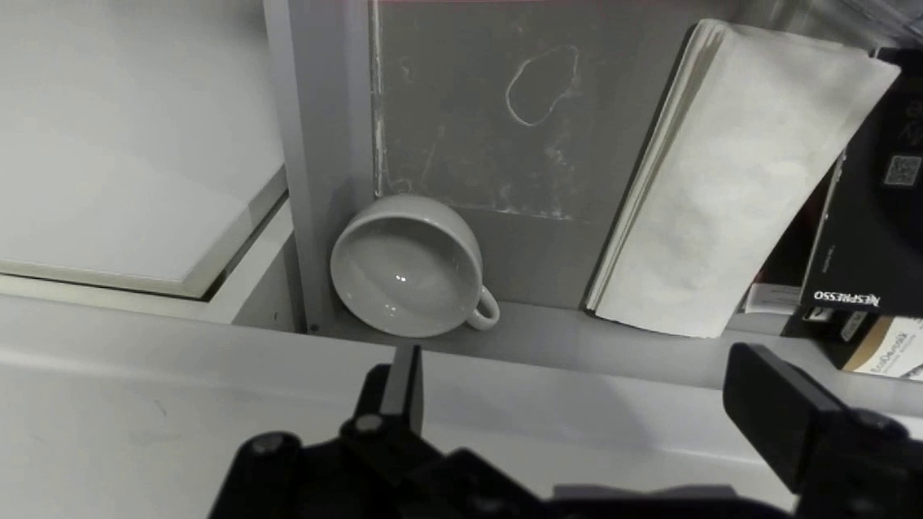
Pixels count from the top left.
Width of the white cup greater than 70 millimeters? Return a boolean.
True
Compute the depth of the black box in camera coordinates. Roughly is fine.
316 millimeters
